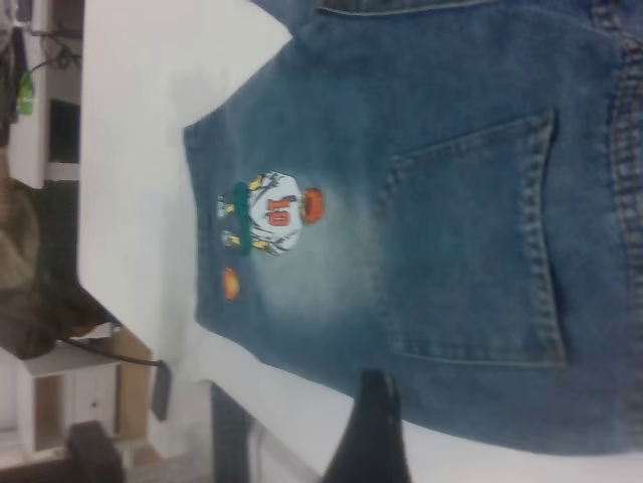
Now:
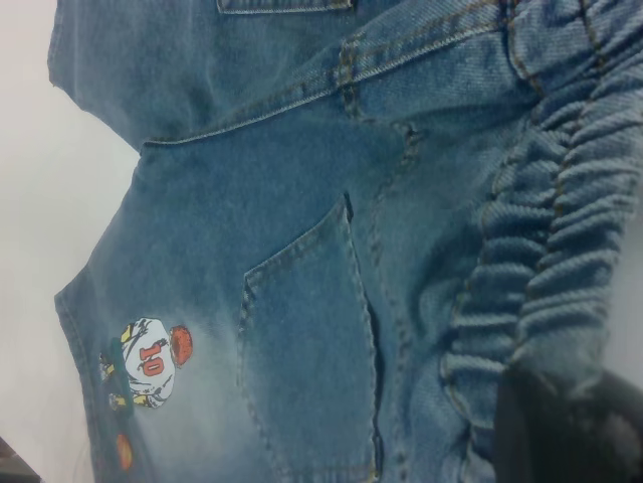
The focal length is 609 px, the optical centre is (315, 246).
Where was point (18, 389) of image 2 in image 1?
[128, 263]
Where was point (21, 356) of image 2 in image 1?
[134, 232]
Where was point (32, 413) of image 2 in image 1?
[142, 285]
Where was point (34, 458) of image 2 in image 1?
[141, 327]
